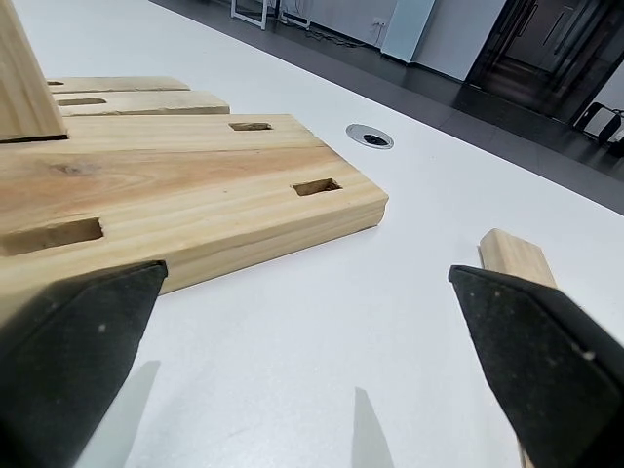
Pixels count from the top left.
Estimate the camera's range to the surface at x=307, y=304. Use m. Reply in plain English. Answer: The surface at x=307, y=304 has a depth from the camera of 0.141 m.
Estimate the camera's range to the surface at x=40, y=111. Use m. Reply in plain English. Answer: The surface at x=40, y=111 has a depth from the camera of 0.141 m.
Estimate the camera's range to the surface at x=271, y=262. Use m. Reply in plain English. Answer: The surface at x=271, y=262 has a depth from the camera of 0.153 m.
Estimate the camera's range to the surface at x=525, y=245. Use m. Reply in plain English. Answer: The surface at x=525, y=245 has a depth from the camera of 0.191 m.
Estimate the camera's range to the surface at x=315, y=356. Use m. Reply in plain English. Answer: The surface at x=315, y=356 has a depth from the camera of 0.125 m.
